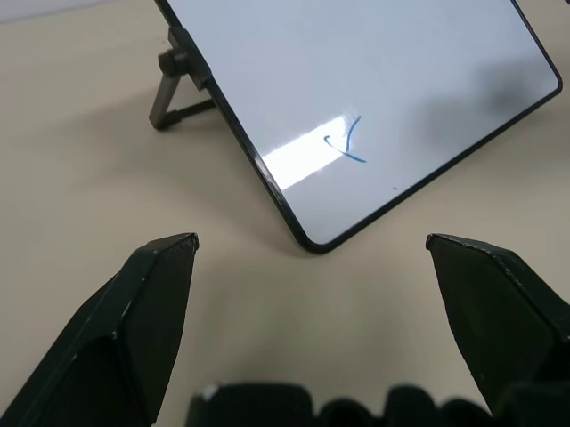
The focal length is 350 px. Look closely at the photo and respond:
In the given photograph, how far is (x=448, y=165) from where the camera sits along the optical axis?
8.89 inches

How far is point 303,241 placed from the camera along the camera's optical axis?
18.1cm

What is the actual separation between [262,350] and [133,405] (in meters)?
0.082

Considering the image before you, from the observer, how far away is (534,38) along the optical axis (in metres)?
0.286

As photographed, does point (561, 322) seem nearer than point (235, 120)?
Yes

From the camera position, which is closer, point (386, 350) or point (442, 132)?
point (386, 350)

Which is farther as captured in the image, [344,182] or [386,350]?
[344,182]

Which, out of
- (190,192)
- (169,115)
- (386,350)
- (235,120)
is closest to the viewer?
(386,350)

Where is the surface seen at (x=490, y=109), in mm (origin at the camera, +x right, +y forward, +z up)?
(147, 249, 76)

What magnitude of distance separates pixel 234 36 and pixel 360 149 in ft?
0.307

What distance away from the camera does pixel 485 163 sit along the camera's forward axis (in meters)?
0.233

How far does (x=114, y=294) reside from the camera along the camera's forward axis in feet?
0.210

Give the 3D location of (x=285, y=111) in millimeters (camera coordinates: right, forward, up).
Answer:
(0, 191, 57)

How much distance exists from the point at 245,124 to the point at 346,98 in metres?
0.066

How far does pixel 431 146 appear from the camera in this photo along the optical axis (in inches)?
8.75

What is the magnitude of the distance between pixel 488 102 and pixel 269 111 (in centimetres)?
16.9

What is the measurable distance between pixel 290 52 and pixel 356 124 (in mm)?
56

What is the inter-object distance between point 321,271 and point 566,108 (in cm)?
26.0

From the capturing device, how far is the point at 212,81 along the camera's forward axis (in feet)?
0.590

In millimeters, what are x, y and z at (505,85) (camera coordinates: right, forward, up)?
(166, 261, 98)

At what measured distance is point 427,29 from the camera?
0.243 metres

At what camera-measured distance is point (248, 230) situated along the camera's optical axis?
199 millimetres

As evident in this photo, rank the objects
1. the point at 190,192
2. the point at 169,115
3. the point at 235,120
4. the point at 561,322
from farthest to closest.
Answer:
the point at 169,115 → the point at 190,192 → the point at 235,120 → the point at 561,322
